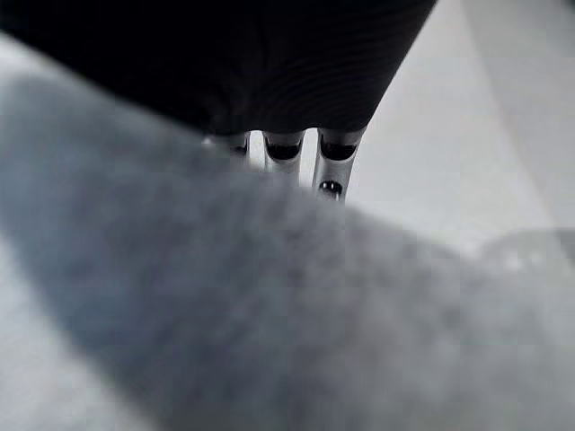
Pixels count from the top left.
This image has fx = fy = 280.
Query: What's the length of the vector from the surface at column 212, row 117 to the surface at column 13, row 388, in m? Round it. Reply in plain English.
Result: From the surface at column 212, row 117 to the surface at column 13, row 388 it is 0.08 m.
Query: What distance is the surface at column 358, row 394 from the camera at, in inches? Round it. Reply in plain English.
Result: The range from the camera to the surface at column 358, row 394 is 3 in.
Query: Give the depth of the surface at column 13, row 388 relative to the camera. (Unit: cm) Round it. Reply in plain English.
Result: The depth of the surface at column 13, row 388 is 6 cm.
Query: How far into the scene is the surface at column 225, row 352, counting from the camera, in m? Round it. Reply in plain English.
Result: Seen from the camera, the surface at column 225, row 352 lies at a depth of 0.07 m.
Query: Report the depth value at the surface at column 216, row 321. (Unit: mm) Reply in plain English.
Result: From the lens, the surface at column 216, row 321 is about 78 mm away.
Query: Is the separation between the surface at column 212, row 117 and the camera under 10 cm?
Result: Yes
